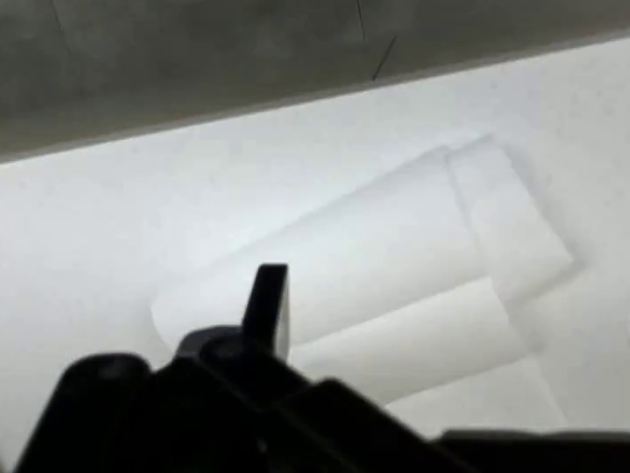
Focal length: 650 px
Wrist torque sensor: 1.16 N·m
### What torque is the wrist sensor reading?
1.16 N·m

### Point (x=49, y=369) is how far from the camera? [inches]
21.0 inches

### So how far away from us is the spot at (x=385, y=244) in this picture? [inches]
17.7 inches

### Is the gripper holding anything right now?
No object can be seen held in the gripper, which is in front of the white surface and the folded material on it.

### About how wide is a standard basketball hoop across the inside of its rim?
A standard basketball hoop is about 46 centimetres (18 inches) across.

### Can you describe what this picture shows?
A black gripper is seen above a white surface with a folded white sheet of cloth or paper on it, and there is a dark grey area along the top.

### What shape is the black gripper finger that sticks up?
Narrow and roughly rectangular

